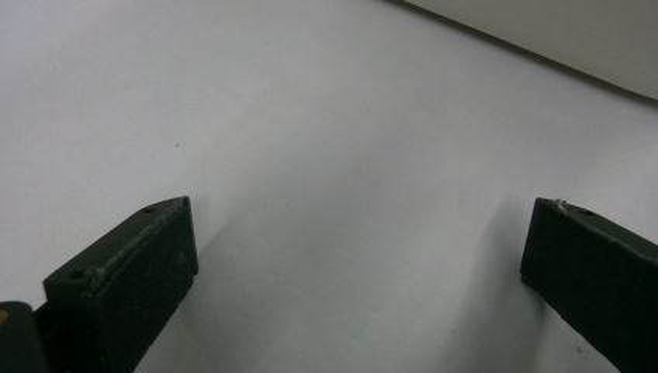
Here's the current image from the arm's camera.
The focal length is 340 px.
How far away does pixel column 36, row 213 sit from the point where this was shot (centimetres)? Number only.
10.9

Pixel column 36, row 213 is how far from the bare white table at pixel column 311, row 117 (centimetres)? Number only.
9.6

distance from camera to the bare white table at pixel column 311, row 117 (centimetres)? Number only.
12.3

